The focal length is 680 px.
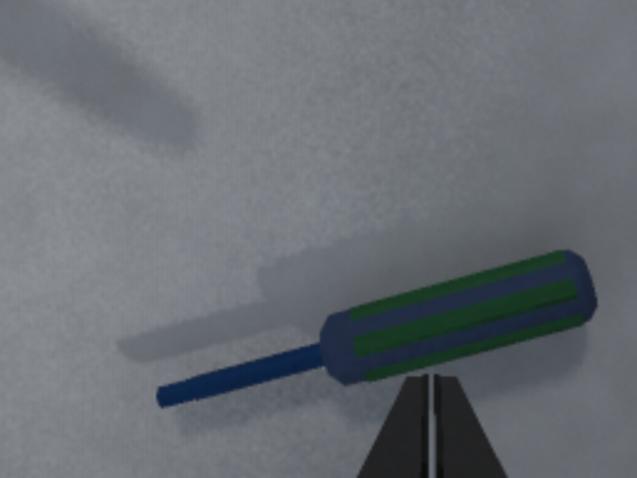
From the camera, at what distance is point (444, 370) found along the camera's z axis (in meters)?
0.200

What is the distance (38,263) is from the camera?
208mm

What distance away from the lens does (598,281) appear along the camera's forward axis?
183 millimetres

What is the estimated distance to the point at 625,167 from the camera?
17.1 cm

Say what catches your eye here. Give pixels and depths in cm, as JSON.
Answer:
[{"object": "screwdriver", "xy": [422, 328], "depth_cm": 17.4}]

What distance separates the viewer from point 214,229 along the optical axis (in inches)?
7.71
